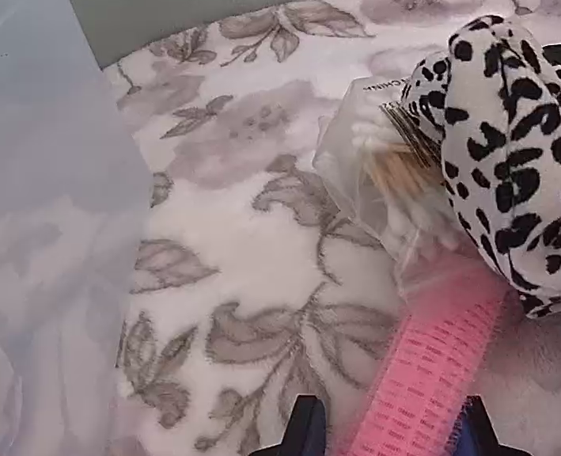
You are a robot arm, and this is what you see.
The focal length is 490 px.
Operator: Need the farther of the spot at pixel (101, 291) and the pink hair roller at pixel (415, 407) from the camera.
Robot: spot at pixel (101, 291)
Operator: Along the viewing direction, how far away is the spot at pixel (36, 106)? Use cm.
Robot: 12.5
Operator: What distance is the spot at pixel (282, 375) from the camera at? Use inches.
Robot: 5.4
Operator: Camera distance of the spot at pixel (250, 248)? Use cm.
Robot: 16.9
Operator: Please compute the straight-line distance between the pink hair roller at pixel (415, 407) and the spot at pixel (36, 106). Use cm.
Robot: 12.9
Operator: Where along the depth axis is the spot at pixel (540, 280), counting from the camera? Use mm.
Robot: 90
